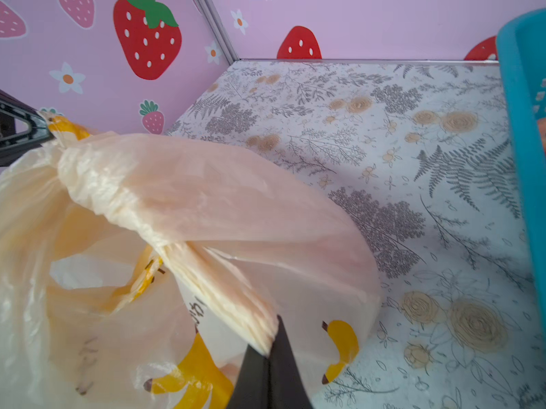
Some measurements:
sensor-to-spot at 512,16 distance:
31.6 cm
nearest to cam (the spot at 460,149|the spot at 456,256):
the spot at 456,256
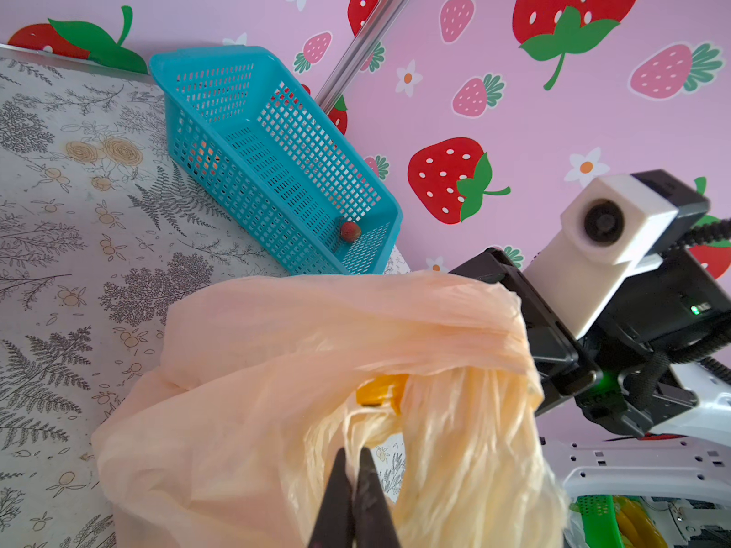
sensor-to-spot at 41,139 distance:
31.6 cm
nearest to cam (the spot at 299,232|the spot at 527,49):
the spot at 299,232
